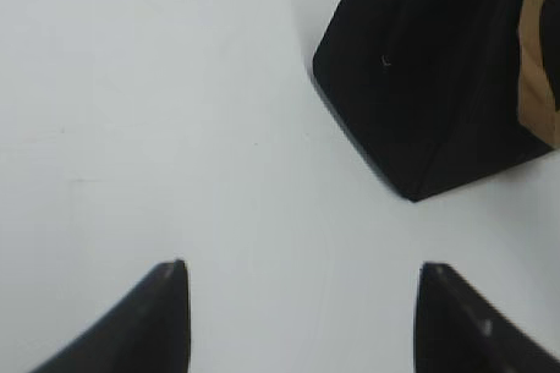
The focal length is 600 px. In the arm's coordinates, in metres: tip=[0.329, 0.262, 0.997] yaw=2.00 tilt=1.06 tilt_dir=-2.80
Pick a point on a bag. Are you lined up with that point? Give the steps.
Bag: at (475, 53)
Spot straight below the gripper: below the image
Gap right in the image ≈ 0.118 m
Gap up in the image ≈ 0.215 m
Image right, in the arm's axes = (cos(yaw), sin(yaw)) = (cos(2.00), sin(2.00)) = (-0.416, 0.909)
Image up, in the arm's axes = (-sin(yaw), cos(yaw)) = (-0.909, -0.416)
Move = gap right · image right + gap up · image up = 0.118 · (-0.416, 0.909) + 0.215 · (-0.909, -0.416) = (-0.245, 0.018) m
Goal = tip + move = (0.329, 0.262) + (-0.245, 0.018) = (0.084, 0.280) m
Distance to move = √((-0.245)² + 0.018²) = 0.246 m
Lined up (within 0.02 m)? 0.246 ≥ 0.02, so no
